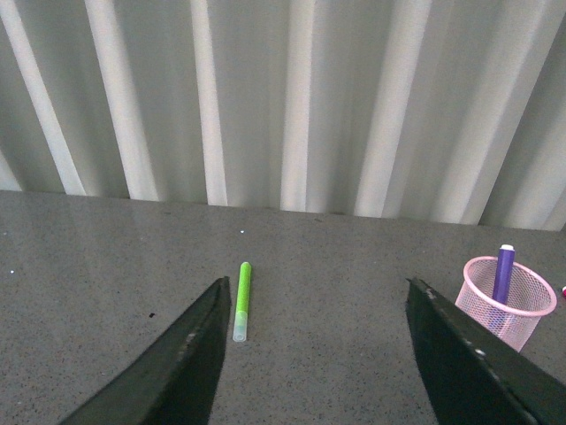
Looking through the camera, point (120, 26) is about 53.3 cm away.
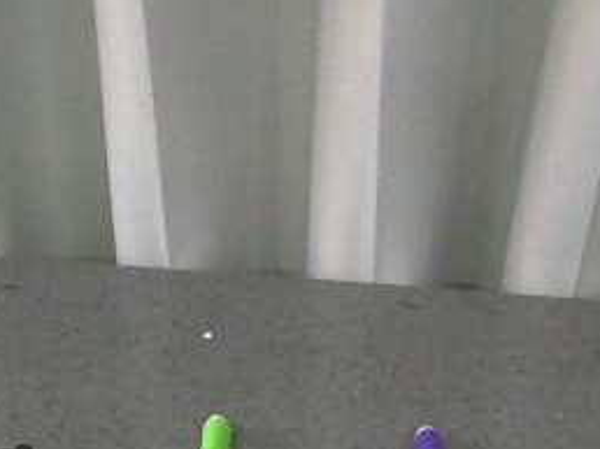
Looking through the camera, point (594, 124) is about 61.1 cm away.
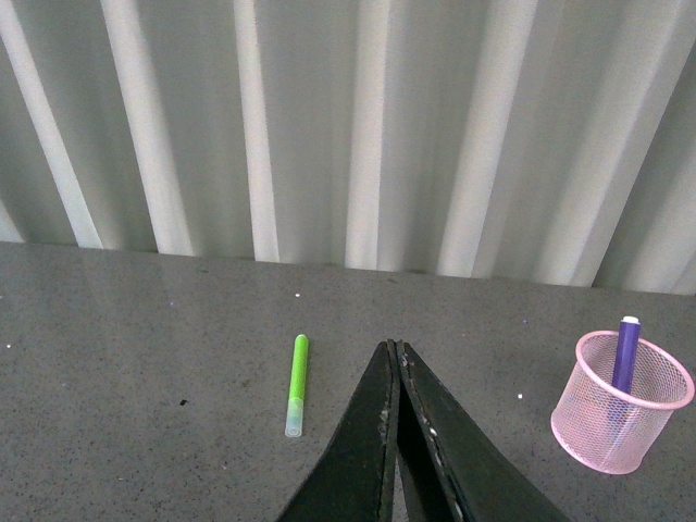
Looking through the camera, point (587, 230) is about 61.9 cm away.
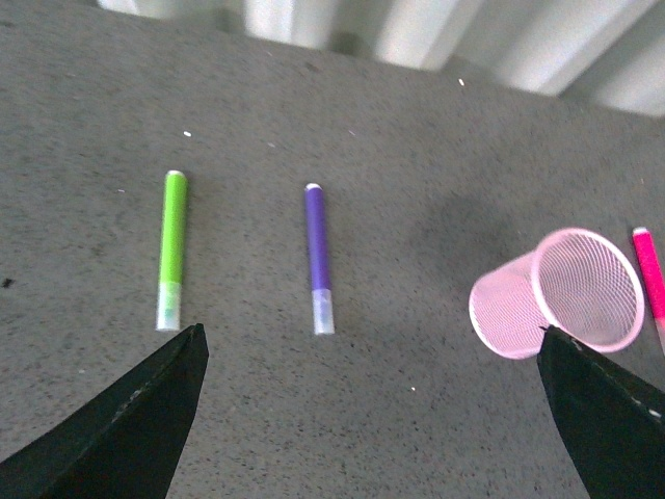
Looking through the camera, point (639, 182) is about 49.1 cm away.
